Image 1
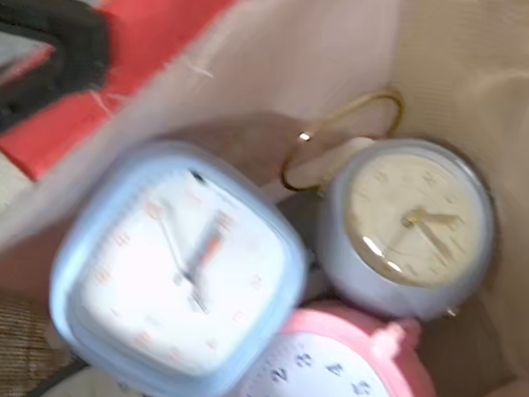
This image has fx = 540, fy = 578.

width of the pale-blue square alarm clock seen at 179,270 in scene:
91 mm
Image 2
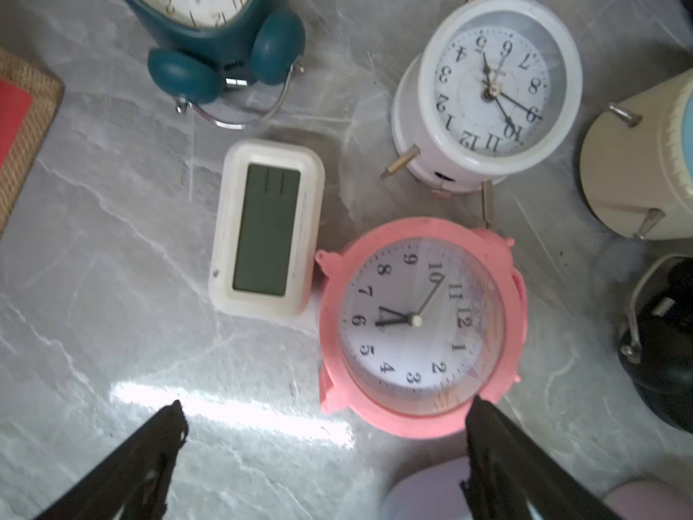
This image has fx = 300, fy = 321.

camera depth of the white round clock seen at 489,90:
152 mm
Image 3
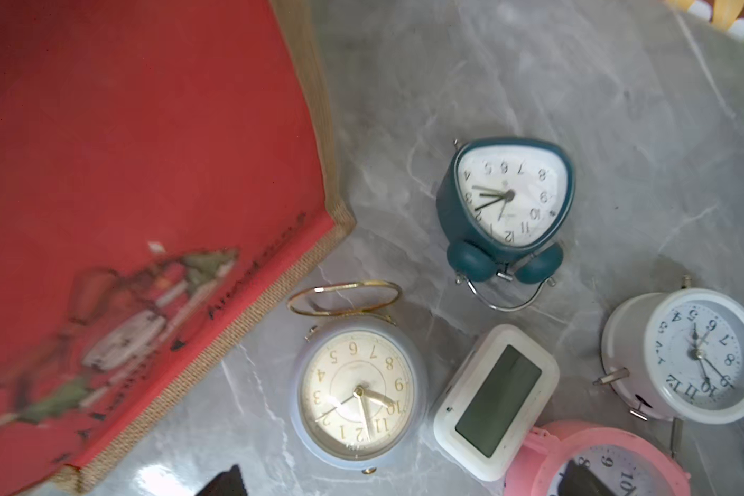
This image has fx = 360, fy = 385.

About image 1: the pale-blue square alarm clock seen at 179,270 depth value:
217 mm
